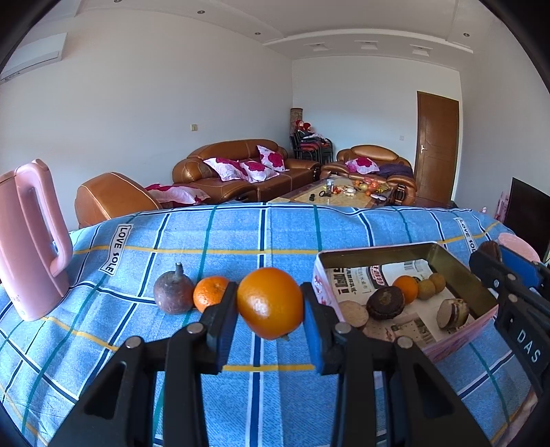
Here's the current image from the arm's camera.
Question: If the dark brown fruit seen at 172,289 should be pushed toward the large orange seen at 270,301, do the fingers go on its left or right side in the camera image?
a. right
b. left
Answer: b

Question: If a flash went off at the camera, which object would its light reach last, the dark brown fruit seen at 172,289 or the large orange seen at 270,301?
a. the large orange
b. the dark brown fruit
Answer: b

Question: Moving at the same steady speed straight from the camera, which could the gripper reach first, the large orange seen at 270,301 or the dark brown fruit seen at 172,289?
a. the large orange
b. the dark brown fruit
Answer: a

